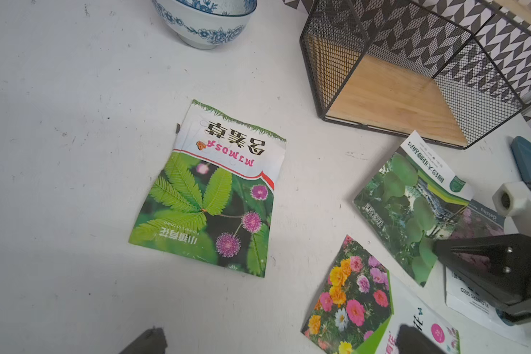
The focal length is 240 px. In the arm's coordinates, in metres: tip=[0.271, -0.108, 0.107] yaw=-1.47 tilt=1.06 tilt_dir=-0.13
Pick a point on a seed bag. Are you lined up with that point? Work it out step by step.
Seed bag: at (205, 213)
Spot straight below the gripper: (214, 336)
Gap right in the picture ≈ -0.017 m
Gap up in the picture ≈ 0.085 m
Picture right, in the arm's axes = (cos(yaw), sin(yaw)) = (cos(-1.47), sin(-1.47)) = (0.101, -0.995)
Picture up, in the arm's axes = (-sin(yaw), cos(yaw)) = (0.995, 0.101)
Move = gap right × picture right + gap up × picture up = -0.017 × (0.101, -0.995) + 0.085 × (0.995, 0.101) = (0.083, 0.026) m
Target = tip + move = (0.271, -0.108) + (0.083, 0.026) = (0.354, -0.082) m
Distance to move = √(0.083² + 0.026²) = 0.087 m
Lined up (within 0.02 m)? 0.087 ≥ 0.02, so no
